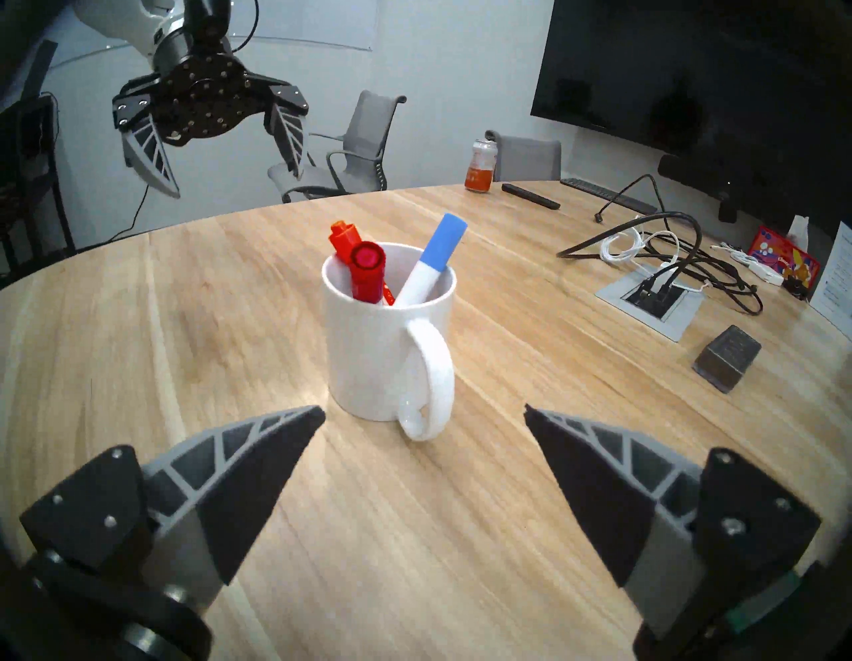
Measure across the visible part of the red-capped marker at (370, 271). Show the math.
True size ≈ 1.8 cm
Opposite edges: (349, 270), (384, 273)
Apparent size = sqrt((384 - 349)^2 + (273 - 270)^2) = 35 px
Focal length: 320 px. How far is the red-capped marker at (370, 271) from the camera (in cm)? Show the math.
Depth = focal length * true size / apparent size = 320 * 1.8 / 35 = 16.5 cm
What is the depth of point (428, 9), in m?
1.490
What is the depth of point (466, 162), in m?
1.657
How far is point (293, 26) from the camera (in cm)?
154.6
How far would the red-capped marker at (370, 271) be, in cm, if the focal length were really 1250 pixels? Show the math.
Depth = focal length * true size / apparent size = 1250 * 1.8 / 35 = 64.3 cm
